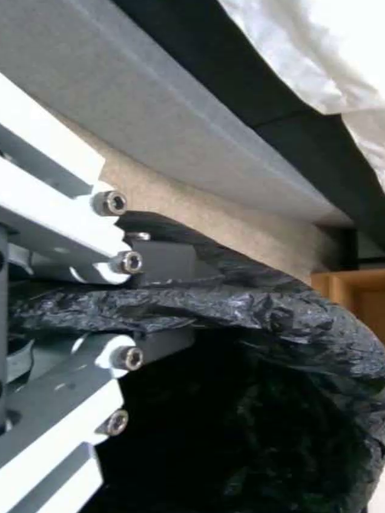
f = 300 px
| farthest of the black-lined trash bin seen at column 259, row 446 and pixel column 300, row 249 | Pixel column 300, row 249. |
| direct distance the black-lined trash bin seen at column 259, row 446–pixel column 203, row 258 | 12.3 cm. |
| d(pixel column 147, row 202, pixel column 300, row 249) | 58.2 cm. |
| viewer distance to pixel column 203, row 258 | 14.0 cm. |
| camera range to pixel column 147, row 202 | 61.9 cm. |
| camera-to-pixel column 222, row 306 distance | 10.3 cm. |
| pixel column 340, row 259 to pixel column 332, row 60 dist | 108.5 cm. |
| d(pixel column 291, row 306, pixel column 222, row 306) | 2.0 cm. |
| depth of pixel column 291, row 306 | 10.7 cm. |
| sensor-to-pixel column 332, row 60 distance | 33.0 cm. |
